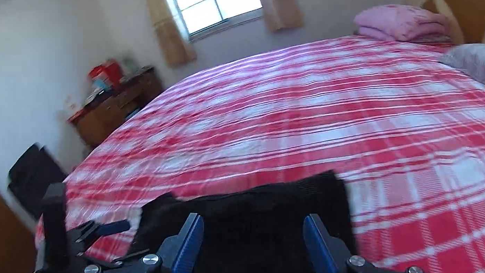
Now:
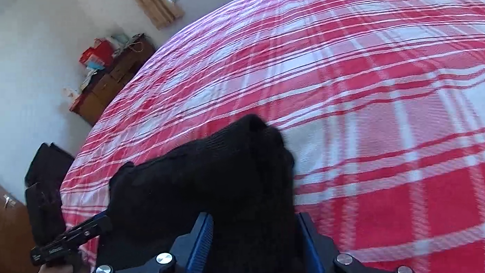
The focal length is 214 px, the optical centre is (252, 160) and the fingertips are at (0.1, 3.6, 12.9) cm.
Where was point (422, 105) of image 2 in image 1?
[424, 175]
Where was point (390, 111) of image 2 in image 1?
[404, 178]
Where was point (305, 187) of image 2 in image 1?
[354, 223]
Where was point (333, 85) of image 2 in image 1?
[362, 159]
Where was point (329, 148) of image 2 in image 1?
[366, 200]
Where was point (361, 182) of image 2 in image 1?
[389, 220]
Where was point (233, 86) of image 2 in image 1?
[272, 146]
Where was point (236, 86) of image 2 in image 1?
[275, 146]
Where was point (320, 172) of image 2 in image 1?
[364, 214]
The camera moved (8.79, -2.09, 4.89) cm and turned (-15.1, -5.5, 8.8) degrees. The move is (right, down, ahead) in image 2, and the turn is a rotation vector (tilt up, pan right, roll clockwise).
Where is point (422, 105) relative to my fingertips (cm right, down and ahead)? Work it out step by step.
Same point in image 1: (424, 175)
Lens distortion: too large to triangulate
Depth by eye ≈ 11.0 cm
Right of the camera ≈ 11.9 cm
Down from the camera ≈ -3.9 cm
Offset = (right, down, depth) - fingertips = (11.9, -3.9, 11.0) - (0.1, 3.6, 12.9) = (11.8, -7.5, -1.9) cm
Between the fingers? no
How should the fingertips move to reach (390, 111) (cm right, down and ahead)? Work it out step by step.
Same point in image 1: (404, 178)
Lens distortion: too large to triangulate
Depth by eye ≈ 12.4 cm
Right of the camera ≈ 9.7 cm
Down from the camera ≈ -3.5 cm
Offset = (right, down, depth) - fingertips = (9.7, -3.5, 12.4) - (0.1, 3.6, 12.9) = (9.6, -7.1, -0.5) cm
Between the fingers? no
